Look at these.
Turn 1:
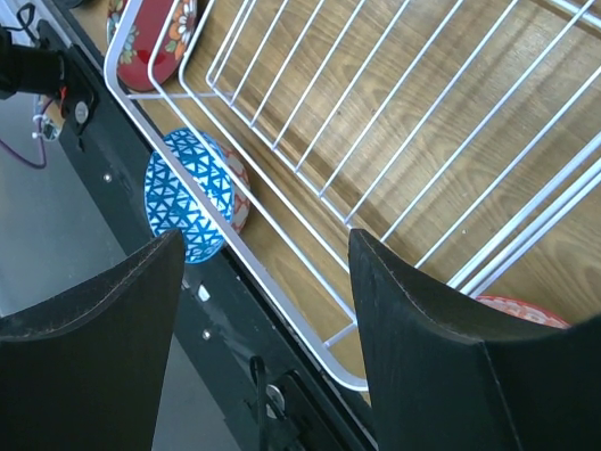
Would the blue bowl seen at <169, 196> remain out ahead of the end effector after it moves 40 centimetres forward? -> No.
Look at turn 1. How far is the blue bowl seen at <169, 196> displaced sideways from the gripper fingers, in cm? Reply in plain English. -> 10.2 centimetres to the left or so.
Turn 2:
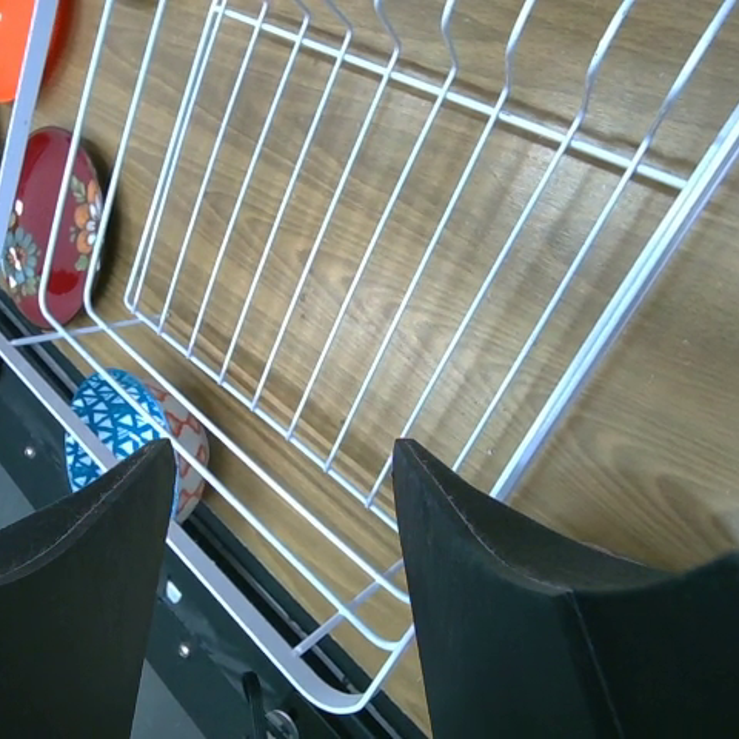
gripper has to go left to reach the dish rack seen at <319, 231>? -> No.
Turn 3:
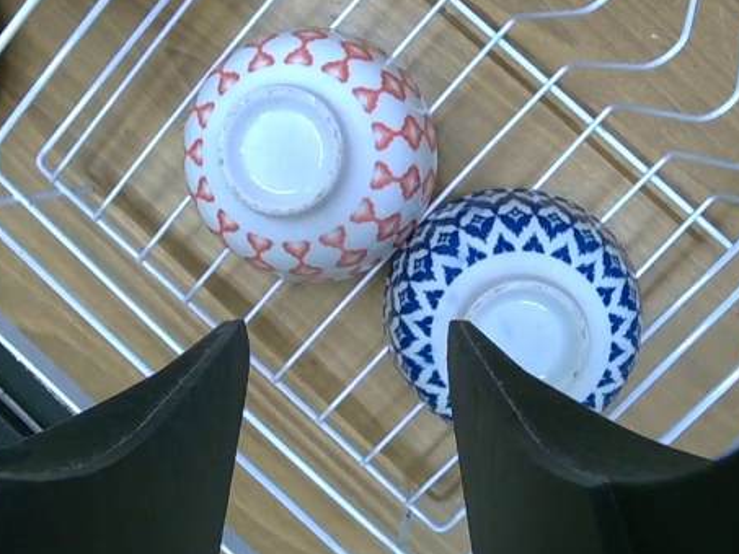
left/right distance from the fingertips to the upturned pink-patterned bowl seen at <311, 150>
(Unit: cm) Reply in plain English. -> 1.6 centimetres to the left, approximately.
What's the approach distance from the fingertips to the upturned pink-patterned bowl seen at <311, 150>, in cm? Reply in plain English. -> Still 10.2 centimetres.
